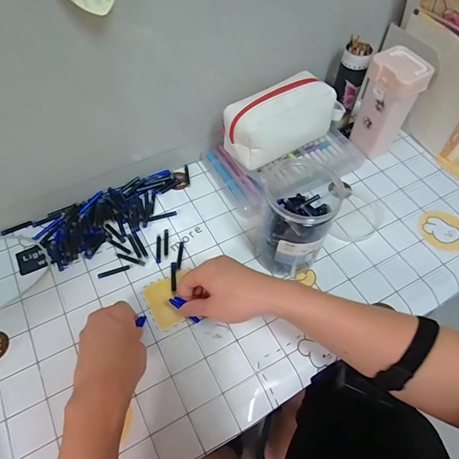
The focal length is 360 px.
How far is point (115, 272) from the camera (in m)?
0.537
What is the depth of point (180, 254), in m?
0.556
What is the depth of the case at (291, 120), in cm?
58.8
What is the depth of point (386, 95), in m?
0.597
